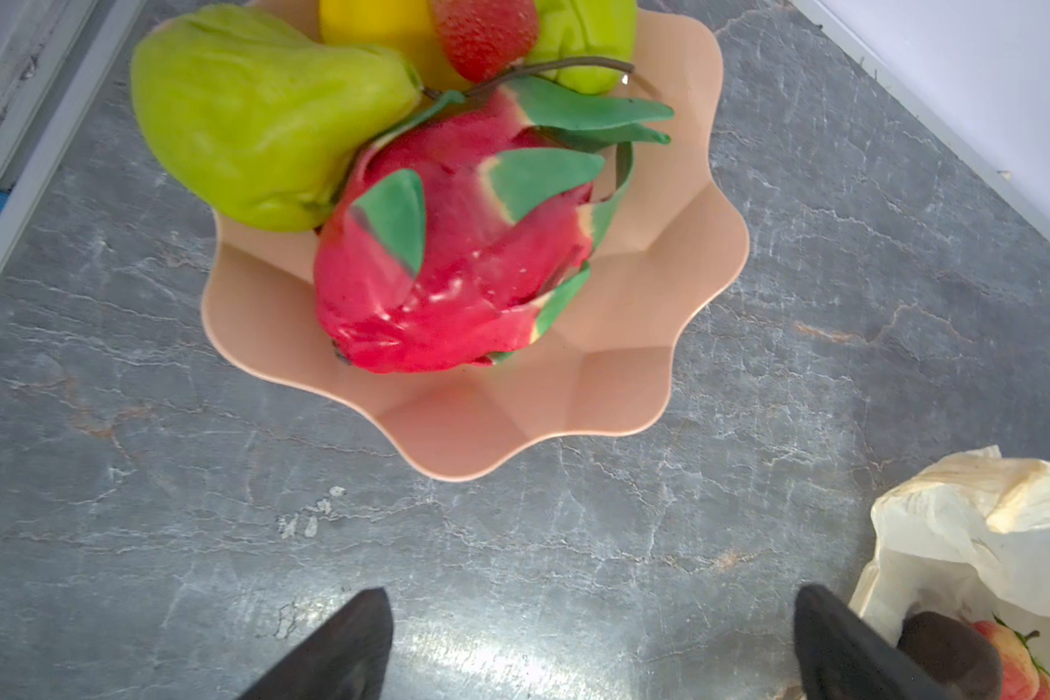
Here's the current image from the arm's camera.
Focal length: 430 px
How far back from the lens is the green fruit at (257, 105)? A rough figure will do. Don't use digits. Thirteen centimetres.
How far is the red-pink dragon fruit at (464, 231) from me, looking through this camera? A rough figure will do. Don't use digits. Fifteen centimetres.
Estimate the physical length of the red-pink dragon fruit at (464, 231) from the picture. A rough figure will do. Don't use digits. Thirteen centimetres.
